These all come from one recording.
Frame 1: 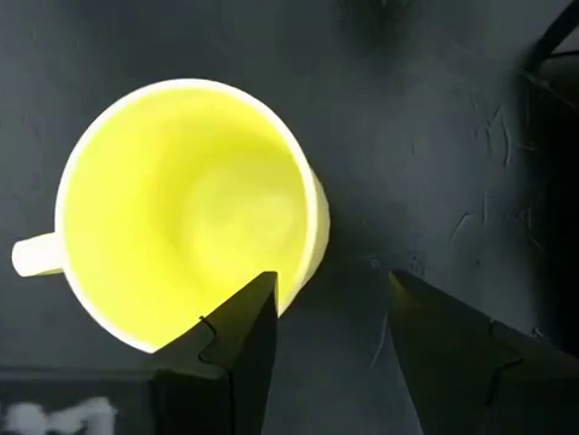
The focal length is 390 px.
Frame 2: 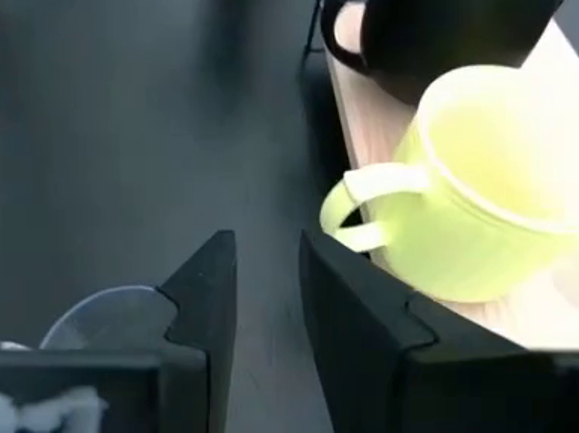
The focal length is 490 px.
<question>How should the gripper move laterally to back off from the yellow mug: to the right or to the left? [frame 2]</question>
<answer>left</answer>
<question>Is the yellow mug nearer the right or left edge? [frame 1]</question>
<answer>left</answer>
